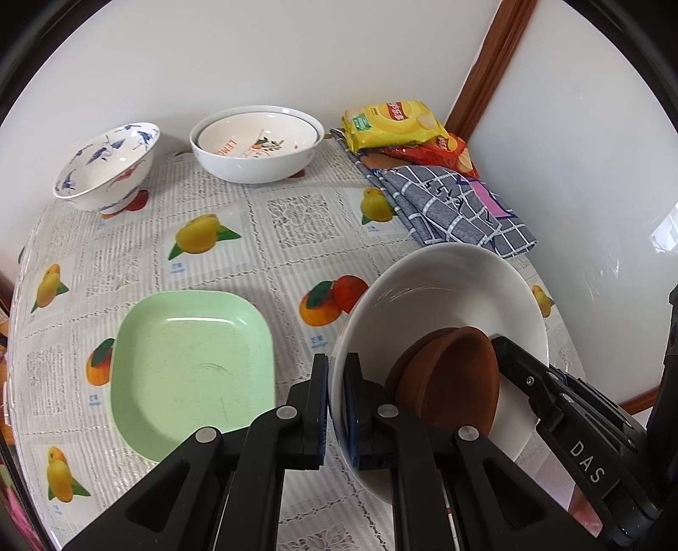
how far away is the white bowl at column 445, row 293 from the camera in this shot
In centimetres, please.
Close to 13.3cm.
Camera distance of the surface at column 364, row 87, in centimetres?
Its depth is about 40.7cm.
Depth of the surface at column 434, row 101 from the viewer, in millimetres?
Approximately 484mm.
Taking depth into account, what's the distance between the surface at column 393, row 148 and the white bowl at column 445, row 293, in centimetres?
~40.8cm
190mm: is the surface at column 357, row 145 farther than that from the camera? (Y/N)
Y
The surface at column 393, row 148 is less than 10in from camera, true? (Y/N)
N
